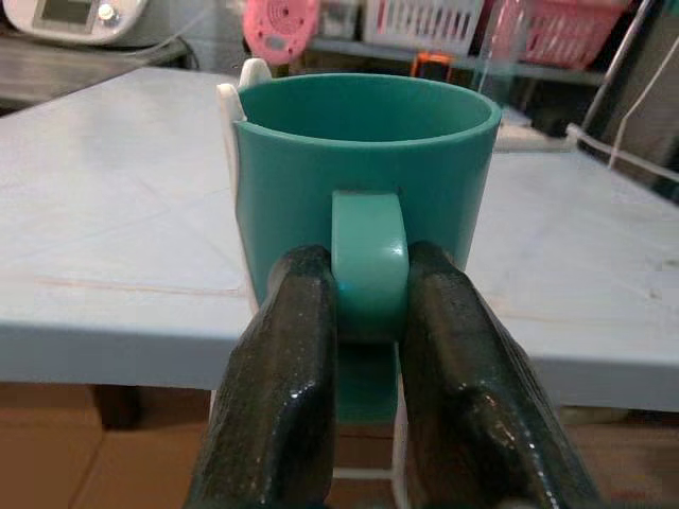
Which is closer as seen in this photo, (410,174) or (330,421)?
(330,421)

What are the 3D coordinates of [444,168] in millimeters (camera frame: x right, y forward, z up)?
(23, 96, 18)

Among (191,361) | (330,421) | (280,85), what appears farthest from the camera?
(191,361)

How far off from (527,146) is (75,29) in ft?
2.957

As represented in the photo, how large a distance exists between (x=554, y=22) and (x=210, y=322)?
93.5cm

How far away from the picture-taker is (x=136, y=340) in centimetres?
21.8

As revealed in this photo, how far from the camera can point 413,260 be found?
87mm

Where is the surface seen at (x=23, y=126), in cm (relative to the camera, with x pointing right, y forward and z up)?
(-34.1, 46.0, 13.0)

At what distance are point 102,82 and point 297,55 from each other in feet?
1.112

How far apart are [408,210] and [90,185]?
339 millimetres

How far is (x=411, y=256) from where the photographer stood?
0.296 ft

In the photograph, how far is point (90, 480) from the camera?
2.803 feet

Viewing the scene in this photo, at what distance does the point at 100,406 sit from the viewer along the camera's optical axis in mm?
930

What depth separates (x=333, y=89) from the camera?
0.515 ft

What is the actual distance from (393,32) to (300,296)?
0.886 meters

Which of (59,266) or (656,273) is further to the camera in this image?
(656,273)

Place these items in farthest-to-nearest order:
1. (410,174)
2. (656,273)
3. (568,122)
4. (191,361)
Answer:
(568,122) → (656,273) → (191,361) → (410,174)

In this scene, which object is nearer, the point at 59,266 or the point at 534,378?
the point at 534,378

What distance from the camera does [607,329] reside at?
0.880ft

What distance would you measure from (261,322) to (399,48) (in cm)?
89.6

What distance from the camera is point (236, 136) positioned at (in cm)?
10.3

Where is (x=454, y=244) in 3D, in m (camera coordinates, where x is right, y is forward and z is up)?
(0.031, 0.120, 0.001)

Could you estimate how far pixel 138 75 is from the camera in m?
0.768
